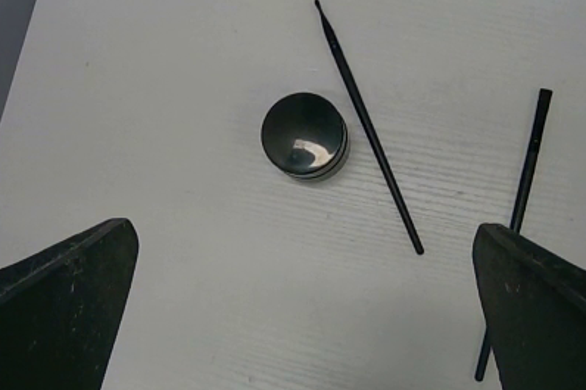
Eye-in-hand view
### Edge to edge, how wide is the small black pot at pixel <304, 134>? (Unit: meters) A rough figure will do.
It measures about 0.05 m.

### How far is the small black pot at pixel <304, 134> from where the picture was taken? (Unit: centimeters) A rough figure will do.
I'd say 31 cm.

